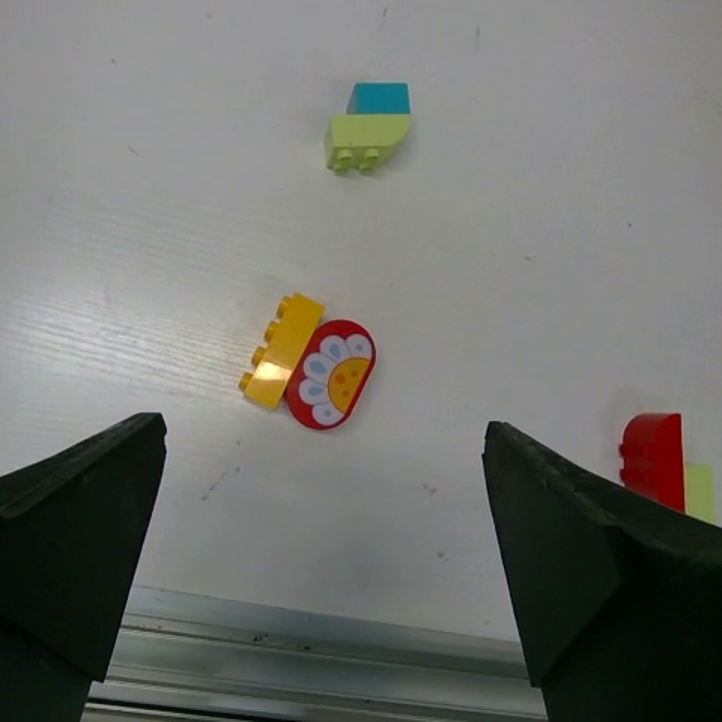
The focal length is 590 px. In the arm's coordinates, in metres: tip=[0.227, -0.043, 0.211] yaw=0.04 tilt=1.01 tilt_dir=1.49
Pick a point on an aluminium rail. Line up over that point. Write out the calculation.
Aluminium rail: at (316, 649)
Going straight down, the gripper lands at: (273, 434)
Error right in the picture ≈ 0.029 m
Error up in the picture ≈ -0.125 m
Picture right, in the arm's axes = (cos(yaw), sin(yaw)) = (cos(0.04), sin(0.04)) = (0.999, 0.040)
Picture up, in the arm's axes = (-sin(yaw), cos(yaw)) = (-0.040, 0.999)
Move = error right × picture right + error up × picture up = 0.029 × (0.999, 0.040) + (-0.125) × (-0.040, 0.999) = (0.034, -0.124) m
Target = tip + move = (0.227, -0.043) + (0.034, -0.124) = (0.261, -0.167) m
Length of the move = √(0.034² + (-0.124)²) = 0.129 m
Lined up to begin with (within 0.02 m)? 0.129 ≥ 0.02, so no
